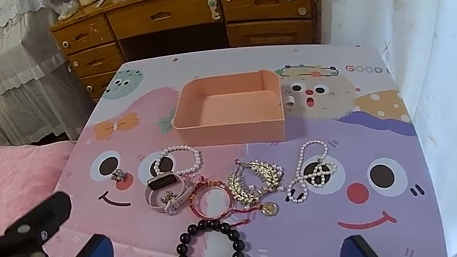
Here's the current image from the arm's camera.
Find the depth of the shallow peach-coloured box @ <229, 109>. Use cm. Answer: ~48.7cm
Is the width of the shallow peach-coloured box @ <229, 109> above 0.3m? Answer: no
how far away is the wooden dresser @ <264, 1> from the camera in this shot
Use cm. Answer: ~85.7cm
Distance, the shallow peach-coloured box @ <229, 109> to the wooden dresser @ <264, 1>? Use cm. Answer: ~61.7cm
